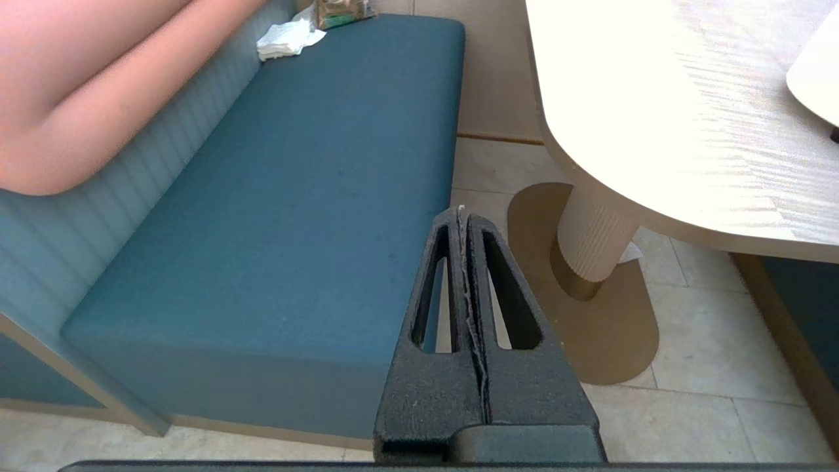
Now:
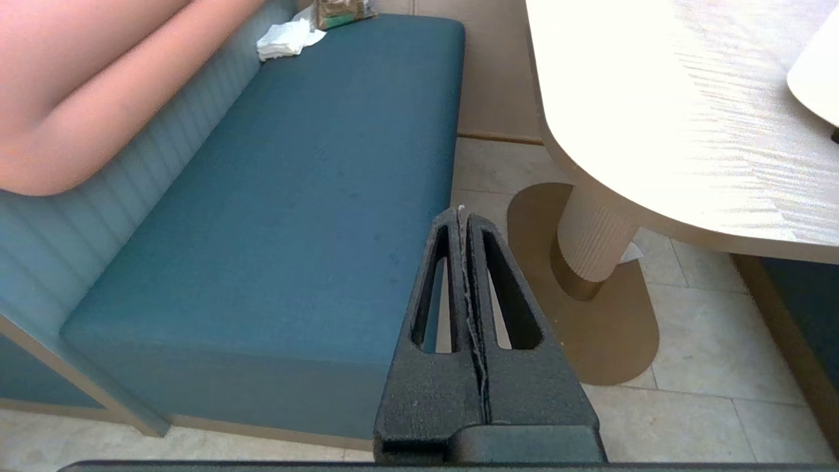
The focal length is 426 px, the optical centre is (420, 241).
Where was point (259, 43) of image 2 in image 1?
[259, 43]
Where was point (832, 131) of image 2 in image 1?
[831, 130]
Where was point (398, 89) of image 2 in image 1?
[398, 89]
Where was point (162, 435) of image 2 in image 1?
[163, 435]
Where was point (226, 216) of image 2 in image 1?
[226, 216]
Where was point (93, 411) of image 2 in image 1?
[94, 410]
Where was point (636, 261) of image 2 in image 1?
[635, 260]
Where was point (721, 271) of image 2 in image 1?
[721, 271]
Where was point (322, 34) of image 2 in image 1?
[322, 34]
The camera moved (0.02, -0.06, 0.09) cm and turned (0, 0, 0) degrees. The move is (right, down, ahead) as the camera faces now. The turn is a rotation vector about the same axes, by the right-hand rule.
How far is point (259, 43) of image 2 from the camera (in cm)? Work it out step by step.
Match in image 1: (259, 43)
Lens distortion: small
Without the rotation = (259, 43) rotated by (0, 0, 0) degrees = (259, 43)
Parallax in x = 259 - 259 = 0 px, too small to triangulate
Depth ≈ 106.9 cm
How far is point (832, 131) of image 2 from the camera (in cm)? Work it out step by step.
Match in image 1: (831, 130)
Lens distortion: small
Without the rotation = (831, 130) rotated by (0, 0, 0) degrees = (831, 130)
Parallax in x = 831 - 832 = -1 px, too small to triangulate
Depth ≈ 44.0 cm
